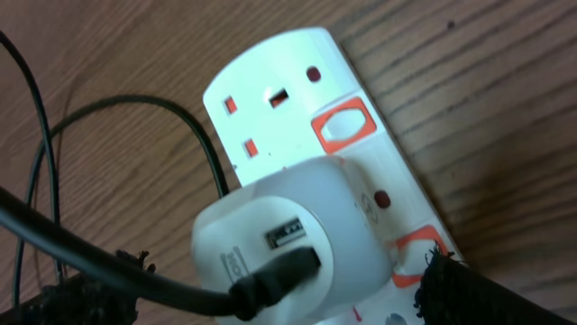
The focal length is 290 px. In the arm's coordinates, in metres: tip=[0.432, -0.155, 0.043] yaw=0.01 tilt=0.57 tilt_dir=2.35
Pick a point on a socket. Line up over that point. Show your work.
Socket: pixel (288, 90)
Going straight down, the gripper lands at: (329, 229)
Offset right in the image ≈ -0.010 m
Offset up in the image ≈ 0.062 m
Image right, in the arm's axes = (cos(yaw), sin(yaw)) = (cos(0.01), sin(0.01)) = (1.000, 0.010)
Image up, in the arm's axes = (-sin(yaw), cos(yaw)) = (-0.010, 1.000)
Move = offset right · image right + offset up · image up = -0.010 · (1.000, 0.010) + 0.062 · (-0.010, 1.000) = (-0.011, 0.062) m
New position = tip + move = (0.432, -0.155) + (-0.011, 0.062) = (0.421, -0.093) m
Length of the move = √((-0.011)² + 0.062²) = 0.063 m
Lined up already (within 0.02 m)? 0.063 ≥ 0.02, so no
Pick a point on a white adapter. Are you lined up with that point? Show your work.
White adapter: pixel (288, 239)
Going straight down, the gripper lands at: (329, 229)
Offset right in the image ≈ 0.004 m
Offset up in the image ≈ 0.012 m, after correcting for the viewing angle (in raw pixels, the point is below the landing spot)
Image right, in the arm's axes = (cos(yaw), sin(yaw)) = (cos(0.01), sin(0.01)) = (1.000, 0.010)
Image up, in the arm's axes = (-sin(yaw), cos(yaw)) = (-0.010, 1.000)
Move = offset right · image right + offset up · image up = 0.004 · (1.000, 0.010) + 0.012 · (-0.010, 1.000) = (0.004, 0.012) m
New position = tip + move = (0.432, -0.155) + (0.004, 0.012) = (0.436, -0.143) m
Length of the move = √(0.004² + 0.012²) = 0.013 m
Lined up (within 0.02 m)? 0.013 < 0.02, so yes
